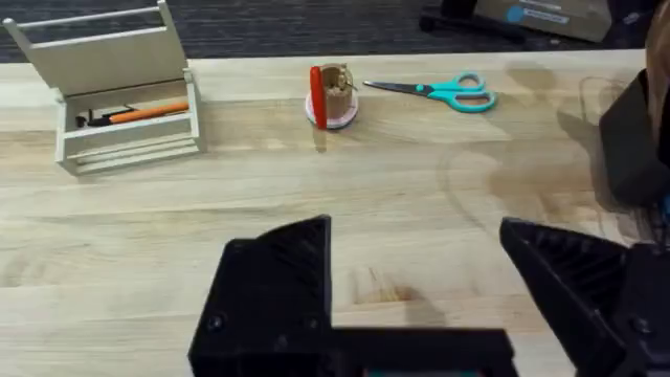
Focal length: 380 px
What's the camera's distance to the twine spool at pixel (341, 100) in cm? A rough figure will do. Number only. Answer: 54
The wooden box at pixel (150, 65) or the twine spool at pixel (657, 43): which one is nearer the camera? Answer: twine spool
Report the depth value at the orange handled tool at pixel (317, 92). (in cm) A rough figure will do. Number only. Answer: 47
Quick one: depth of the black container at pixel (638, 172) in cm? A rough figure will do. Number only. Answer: 47
